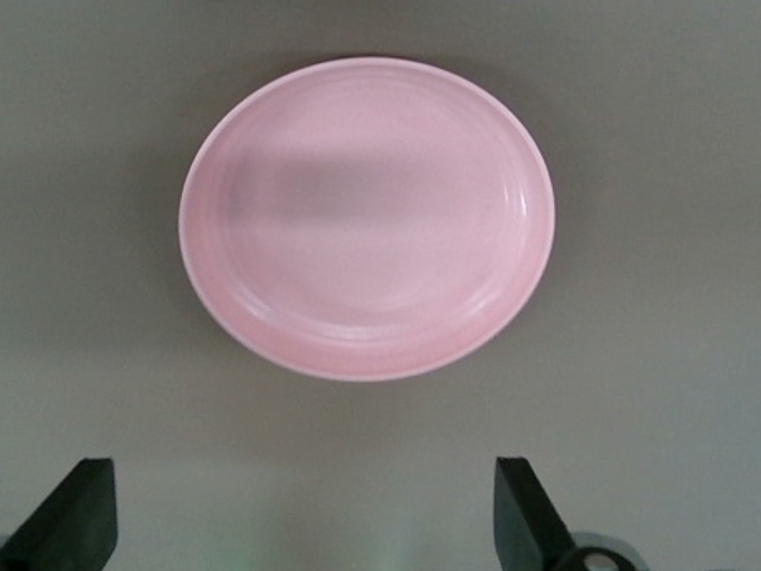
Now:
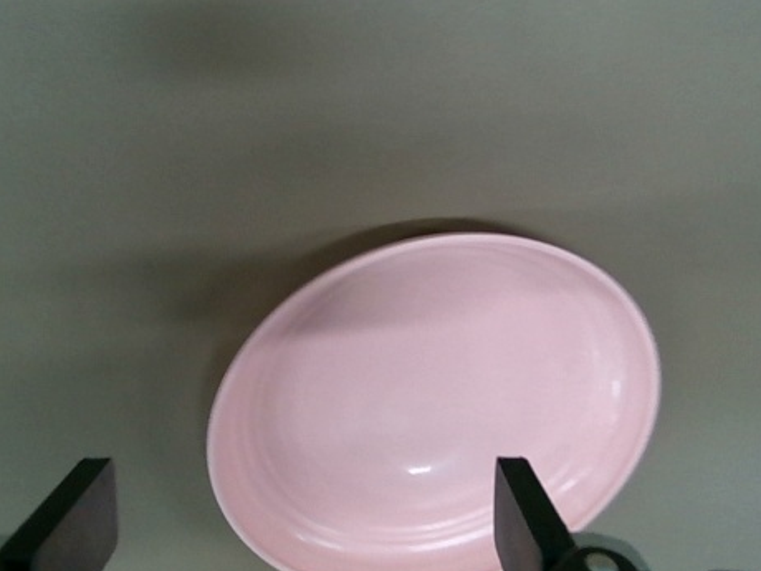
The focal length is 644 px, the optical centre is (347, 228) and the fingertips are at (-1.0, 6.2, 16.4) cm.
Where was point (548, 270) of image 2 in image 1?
[472, 110]
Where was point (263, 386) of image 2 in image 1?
[230, 178]
